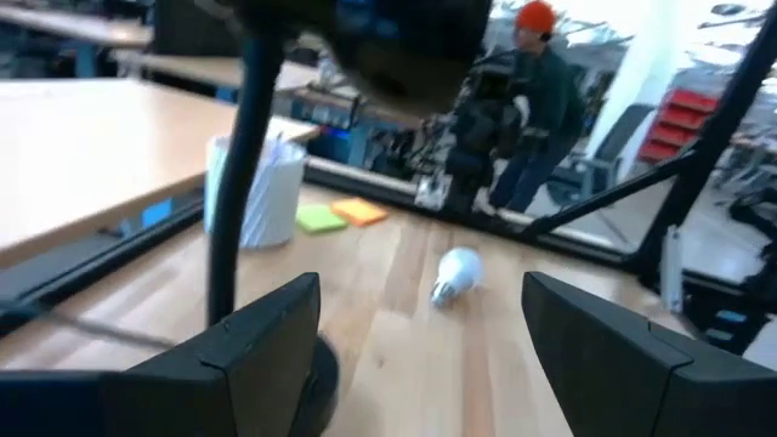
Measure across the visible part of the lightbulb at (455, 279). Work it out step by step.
Real size ≈ 5.3 cm
Endpoints: (442, 258), (463, 292)
Size in the image = √((463 - 442)² + (292 - 258)²) = 40 px
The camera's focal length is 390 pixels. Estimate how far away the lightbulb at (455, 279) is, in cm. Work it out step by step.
Distance = focal length × real size / size in the image = 390 × 5.3 / 40 = 51.7 cm
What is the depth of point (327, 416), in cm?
30.1
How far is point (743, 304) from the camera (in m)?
0.710
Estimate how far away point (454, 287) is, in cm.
49.5
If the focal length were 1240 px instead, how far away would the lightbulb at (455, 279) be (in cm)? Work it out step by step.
Distance = focal length × real size / size in the image = 1240 × 5.3 / 40 = 164.3 cm
